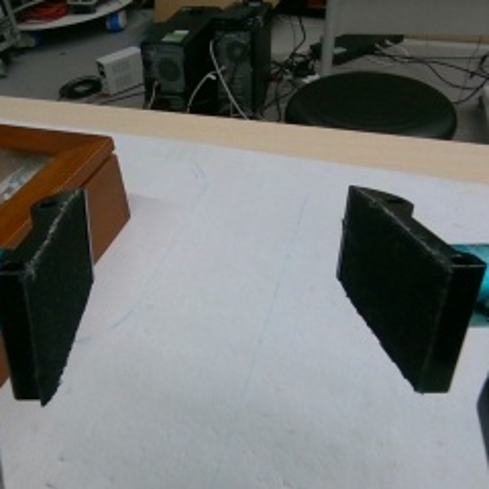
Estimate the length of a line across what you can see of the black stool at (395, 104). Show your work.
Physical size ≈ 29.6 cm
Endpoints: (293, 94), (456, 110)
Apparent size = sqrt((456 - 293)^2 + (110 - 94)^2) = 164 px
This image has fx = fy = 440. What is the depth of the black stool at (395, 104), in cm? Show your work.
Distance = focal length * physical size / apparent size = 440 * 29.6 / 164 = 79.4 cm
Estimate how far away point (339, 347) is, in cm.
21.7
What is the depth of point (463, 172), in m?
0.334
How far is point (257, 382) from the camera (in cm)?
20.7
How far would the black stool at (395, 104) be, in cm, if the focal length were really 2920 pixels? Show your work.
Distance = focal length * physical size / apparent size = 2920 * 29.6 / 164 = 527.0 cm
